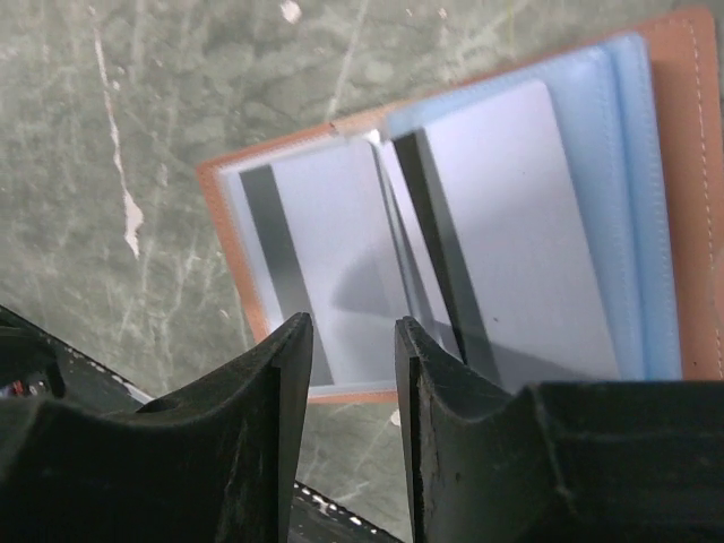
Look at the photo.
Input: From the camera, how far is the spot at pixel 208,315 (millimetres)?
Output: 233 mm
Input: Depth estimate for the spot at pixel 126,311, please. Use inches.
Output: 11.0 in
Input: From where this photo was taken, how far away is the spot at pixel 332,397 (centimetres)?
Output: 18.6 cm
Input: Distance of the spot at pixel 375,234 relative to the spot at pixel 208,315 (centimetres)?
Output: 12.4 cm
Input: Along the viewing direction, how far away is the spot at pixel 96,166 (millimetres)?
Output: 242 mm
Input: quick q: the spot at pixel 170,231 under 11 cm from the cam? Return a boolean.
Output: false
